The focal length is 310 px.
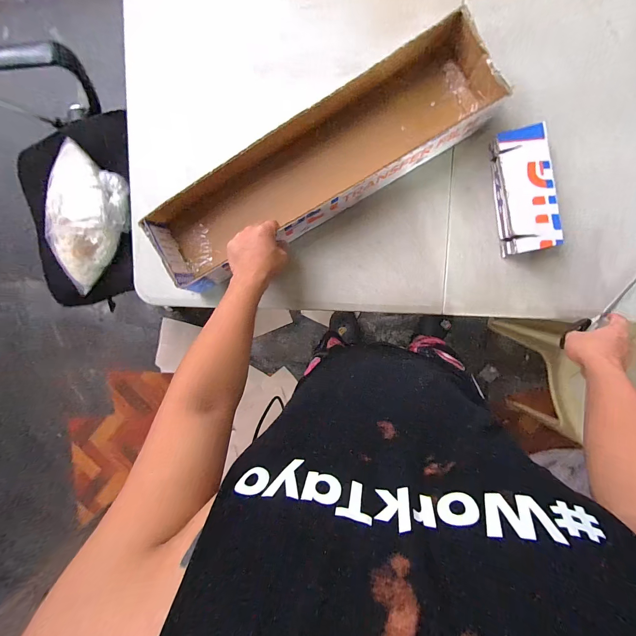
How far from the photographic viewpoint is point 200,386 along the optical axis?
14.35 inches

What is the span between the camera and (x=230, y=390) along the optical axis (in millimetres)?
388

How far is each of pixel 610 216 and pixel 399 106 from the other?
0.42 metres

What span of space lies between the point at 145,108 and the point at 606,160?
0.86m

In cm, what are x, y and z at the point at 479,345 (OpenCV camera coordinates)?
(67.6, 11.5, 130.7)

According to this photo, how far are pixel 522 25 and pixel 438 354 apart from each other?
0.60m

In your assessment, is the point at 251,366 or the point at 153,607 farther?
the point at 251,366

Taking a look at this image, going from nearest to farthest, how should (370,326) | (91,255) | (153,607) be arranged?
(153,607), (91,255), (370,326)

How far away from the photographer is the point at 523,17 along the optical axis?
533 mm

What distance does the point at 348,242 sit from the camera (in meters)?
0.60

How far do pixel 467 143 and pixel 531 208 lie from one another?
0.16m

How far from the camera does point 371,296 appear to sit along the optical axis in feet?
1.93

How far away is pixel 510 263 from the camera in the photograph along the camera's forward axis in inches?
21.71

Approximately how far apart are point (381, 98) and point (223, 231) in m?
0.39

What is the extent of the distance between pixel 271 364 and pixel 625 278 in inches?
46.57

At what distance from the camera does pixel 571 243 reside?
21.78 inches

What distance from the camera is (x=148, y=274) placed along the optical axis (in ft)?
2.08

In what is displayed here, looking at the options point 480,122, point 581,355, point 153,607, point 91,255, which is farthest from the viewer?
point 91,255

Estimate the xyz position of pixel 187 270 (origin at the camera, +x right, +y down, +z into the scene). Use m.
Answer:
(-0.254, -0.093, 0.609)

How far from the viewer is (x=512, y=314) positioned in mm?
556

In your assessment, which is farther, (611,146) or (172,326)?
(172,326)

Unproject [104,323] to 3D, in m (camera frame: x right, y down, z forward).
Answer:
(-1.087, 0.026, 1.586)

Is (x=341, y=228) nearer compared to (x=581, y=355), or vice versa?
(x=581, y=355)
